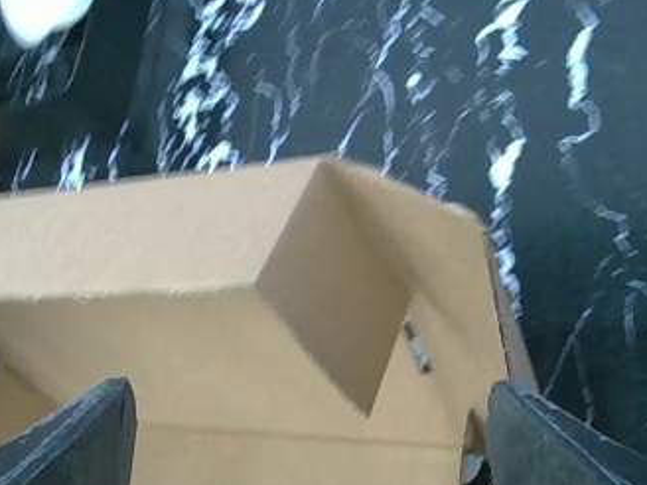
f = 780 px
Out of the surface at (180, 249) and the surface at (342, 142), which one is the farther away? Answer: the surface at (342, 142)
Out of the surface at (421, 24) and the surface at (622, 109), which one is the farther away? Answer: the surface at (421, 24)
Out of the surface at (2, 138) and the surface at (557, 121), which one is the farther away? Answer: the surface at (2, 138)
So how far away from us is the surface at (369, 484) in this picture? Use cm. Answer: 36.4 cm
Next, the distance between the surface at (622, 109) and the surface at (557, 121). Use cm. Answer: 3.2 cm
The surface at (342, 142) from the surface at (421, 24), distance? Use cm. Answer: 8.6 cm
How distant is the surface at (369, 484) from the surface at (180, 249)? Use cm. Answer: 18.5 cm
